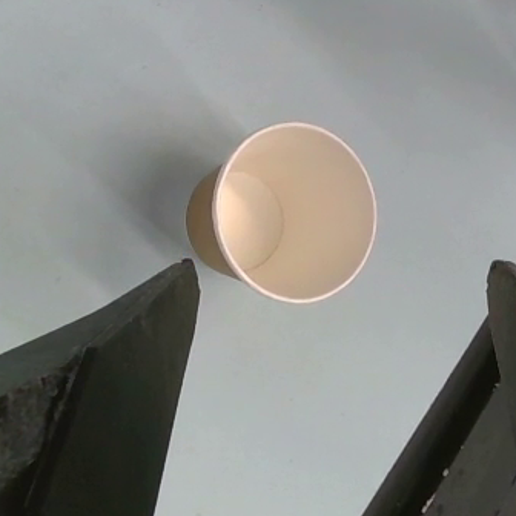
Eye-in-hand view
- Would moving the gripper 0.1 m in its pointing direction leave it still before the cup seen at [286, 212]? Answer yes or no.
= Yes
- Is the cup seen at [286, 212] positioned to the left or right of the gripper in this frame?
= left
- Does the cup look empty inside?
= Yes, it looks empty.
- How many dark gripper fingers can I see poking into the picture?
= Two dark gripper fingers are visible.
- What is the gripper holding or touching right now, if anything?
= The gripper isn't holding anything.
